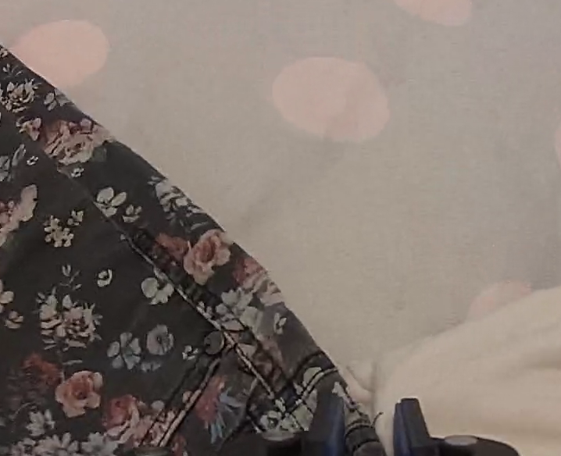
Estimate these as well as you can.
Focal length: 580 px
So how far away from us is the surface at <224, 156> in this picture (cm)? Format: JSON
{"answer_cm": 29.1}

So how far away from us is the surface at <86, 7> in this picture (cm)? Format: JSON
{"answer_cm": 35.3}

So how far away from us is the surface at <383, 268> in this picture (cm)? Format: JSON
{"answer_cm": 26.2}

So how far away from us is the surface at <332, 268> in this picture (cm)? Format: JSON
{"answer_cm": 26.0}

